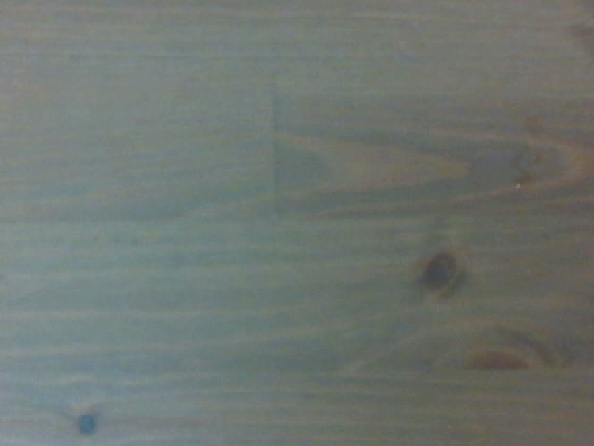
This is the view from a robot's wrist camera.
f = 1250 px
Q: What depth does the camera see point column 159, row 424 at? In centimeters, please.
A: Roughly 36.7 cm
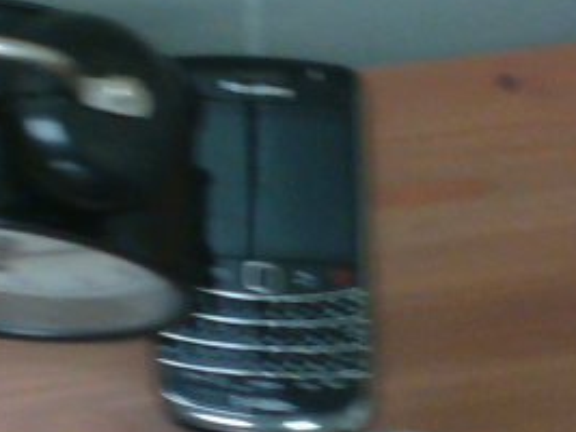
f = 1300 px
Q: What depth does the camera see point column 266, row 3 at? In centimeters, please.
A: Roughly 43.0 cm
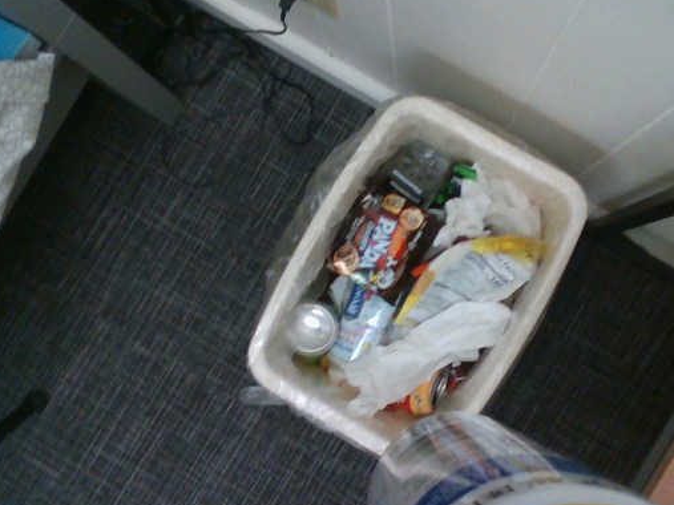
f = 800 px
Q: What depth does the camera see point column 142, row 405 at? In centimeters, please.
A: Roughly 109.6 cm
